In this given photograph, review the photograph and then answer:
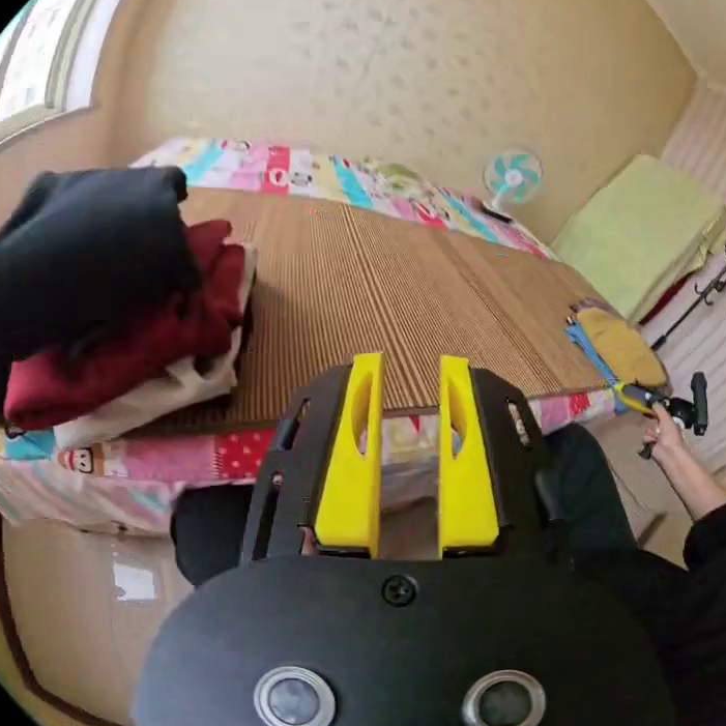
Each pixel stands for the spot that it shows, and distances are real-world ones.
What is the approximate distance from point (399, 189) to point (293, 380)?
119.0 centimetres

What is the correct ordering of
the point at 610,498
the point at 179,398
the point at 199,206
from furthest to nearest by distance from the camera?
the point at 199,206 > the point at 610,498 > the point at 179,398

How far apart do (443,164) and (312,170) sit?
2.774 feet

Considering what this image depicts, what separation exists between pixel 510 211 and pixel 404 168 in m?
0.977

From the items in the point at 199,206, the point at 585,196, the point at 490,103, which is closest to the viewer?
the point at 199,206

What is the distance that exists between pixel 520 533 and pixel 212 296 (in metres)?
0.318

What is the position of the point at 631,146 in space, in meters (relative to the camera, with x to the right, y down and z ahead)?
(1.983, -1.725, 1.232)

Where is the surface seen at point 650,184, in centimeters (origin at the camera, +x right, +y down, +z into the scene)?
(205.2, -135.7, 120.6)

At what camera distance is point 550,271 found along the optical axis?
1079 millimetres

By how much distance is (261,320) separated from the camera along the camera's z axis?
18.00 inches

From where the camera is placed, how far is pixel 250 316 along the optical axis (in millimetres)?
449

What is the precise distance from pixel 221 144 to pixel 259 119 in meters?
0.229

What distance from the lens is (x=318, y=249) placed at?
65.3 centimetres

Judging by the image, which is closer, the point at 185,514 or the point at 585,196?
the point at 185,514

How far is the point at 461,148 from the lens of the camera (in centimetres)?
137.8

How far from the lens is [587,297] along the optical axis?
3.173 feet

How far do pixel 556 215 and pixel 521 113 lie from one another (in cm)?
89.5

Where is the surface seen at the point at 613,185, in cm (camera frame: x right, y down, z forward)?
(188.4, -141.5, 146.5)

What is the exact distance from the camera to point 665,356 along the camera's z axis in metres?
1.472

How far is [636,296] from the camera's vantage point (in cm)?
141.2

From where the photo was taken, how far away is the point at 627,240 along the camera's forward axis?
1.427 meters

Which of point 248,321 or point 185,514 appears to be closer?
point 185,514

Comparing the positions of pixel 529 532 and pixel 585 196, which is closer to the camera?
pixel 529 532
